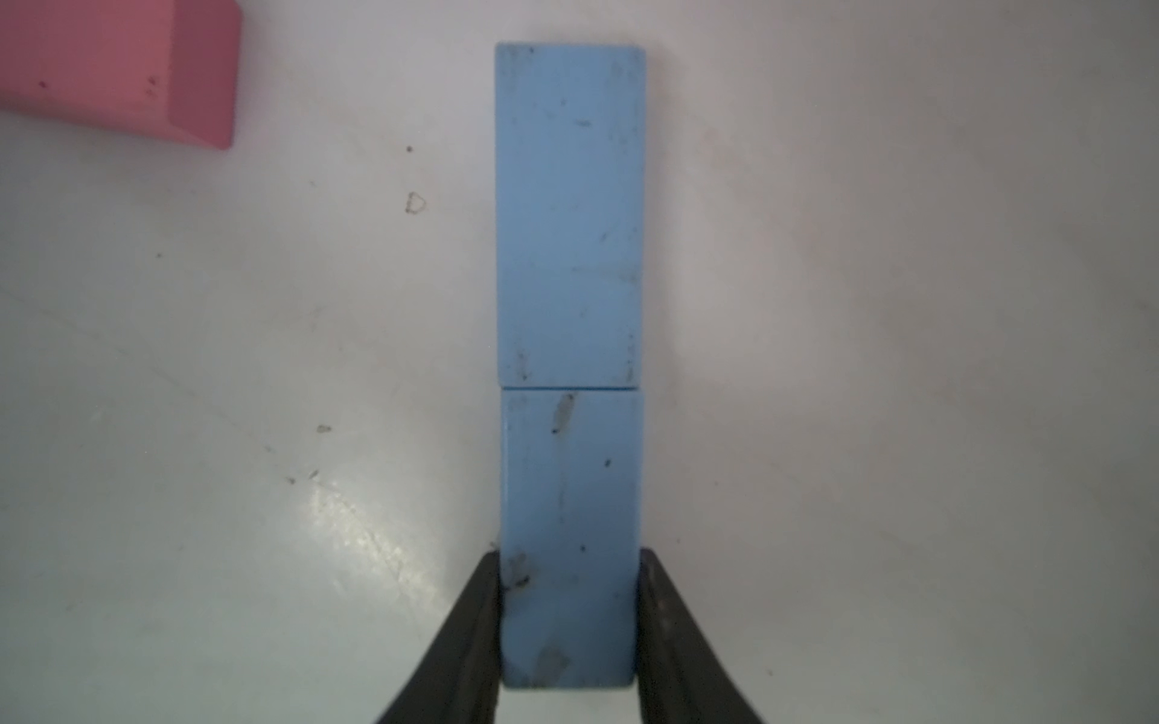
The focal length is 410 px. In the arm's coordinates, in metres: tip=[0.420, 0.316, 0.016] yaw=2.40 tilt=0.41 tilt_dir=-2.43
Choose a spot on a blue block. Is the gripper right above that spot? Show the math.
Blue block: at (571, 538)
Going straight down, the gripper lands at: (568, 578)
Offset right in the picture ≈ 0.000 m
Offset up in the picture ≈ 0.015 m
Picture right, in the arm's axes = (cos(yaw), sin(yaw)) = (cos(2.40), sin(2.40)) = (-0.737, 0.675)
Picture up, in the arm's axes = (-sin(yaw), cos(yaw)) = (-0.675, -0.737)
Move = offset right × picture right + offset up × picture up = 0.000 × (-0.737, 0.675) + 0.015 × (-0.675, -0.737) = (-0.010, -0.011) m
Target = tip + move = (0.420, 0.316) + (-0.010, -0.011) = (0.410, 0.305) m
Length of the move = √((-0.010)² + (-0.011)²) = 0.015 m
Lined up (within 0.02 m)? 0.015 < 0.02, so yes
